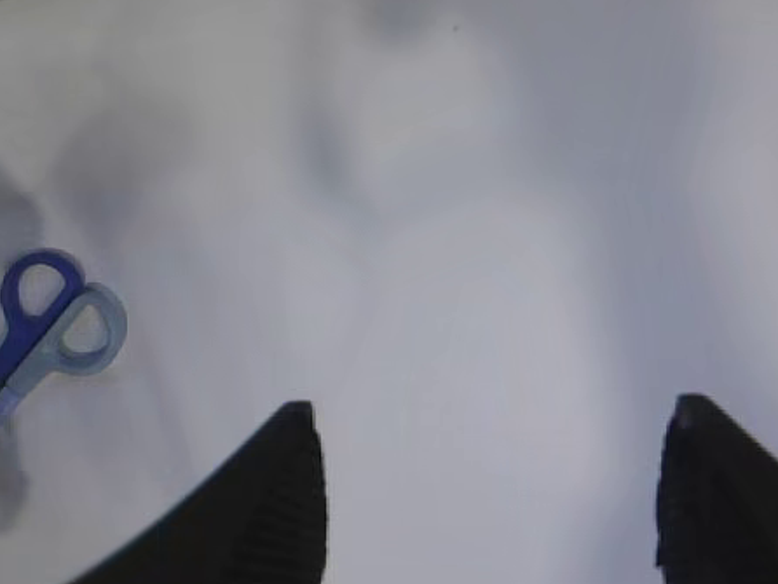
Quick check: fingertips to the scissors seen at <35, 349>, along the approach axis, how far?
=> 0.188 m.
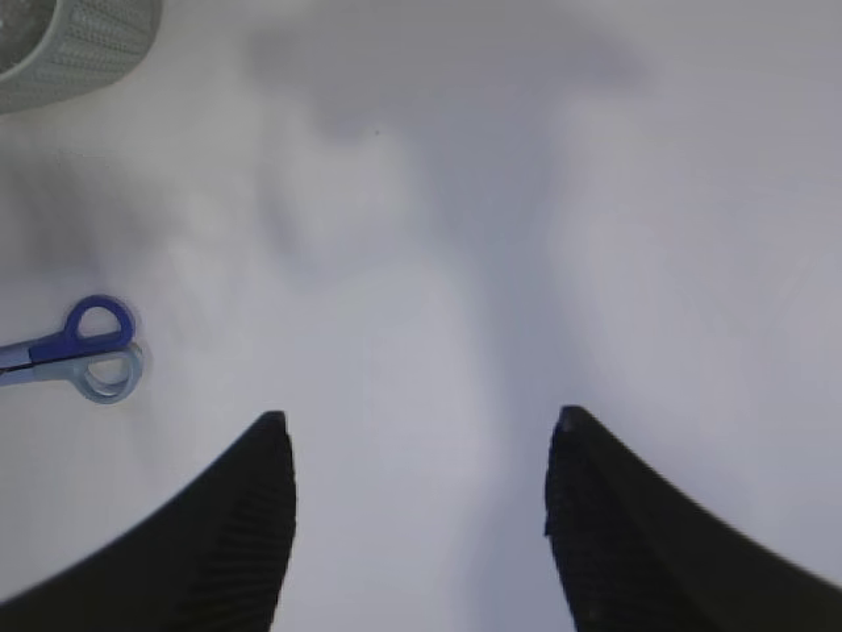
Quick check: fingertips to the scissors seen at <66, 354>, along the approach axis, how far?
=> 0.186 m.
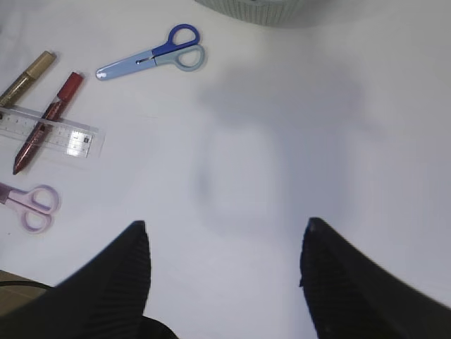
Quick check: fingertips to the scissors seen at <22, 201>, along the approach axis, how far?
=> 0.240 m.
